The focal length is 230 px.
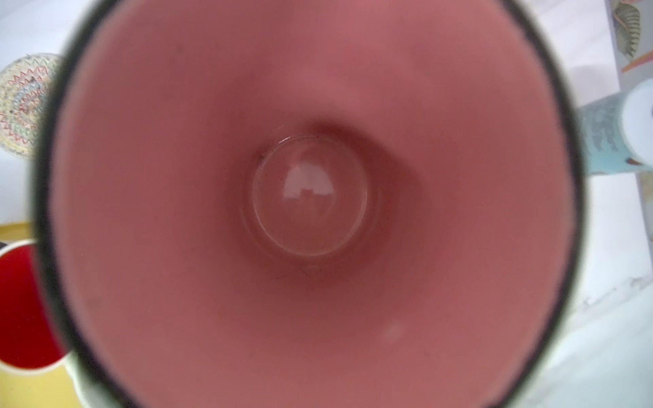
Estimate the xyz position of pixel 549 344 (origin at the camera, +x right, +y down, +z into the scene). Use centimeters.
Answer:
(3.6, 2.2, 3.5)

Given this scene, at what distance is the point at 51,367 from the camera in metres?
0.157

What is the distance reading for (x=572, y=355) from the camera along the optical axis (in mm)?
245

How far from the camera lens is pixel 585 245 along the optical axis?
35mm

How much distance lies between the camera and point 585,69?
0.259 m

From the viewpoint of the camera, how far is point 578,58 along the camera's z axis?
25.9cm

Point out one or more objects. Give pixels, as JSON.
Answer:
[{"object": "pink cup", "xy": [310, 197]}]

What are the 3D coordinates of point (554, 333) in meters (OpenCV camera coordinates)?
(0.037, 0.020, 0.035)

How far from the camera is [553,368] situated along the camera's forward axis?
0.246 meters

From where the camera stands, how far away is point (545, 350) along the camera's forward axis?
0.035 meters

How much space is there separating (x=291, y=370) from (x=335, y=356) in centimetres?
1.1

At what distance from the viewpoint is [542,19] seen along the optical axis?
0.261 m
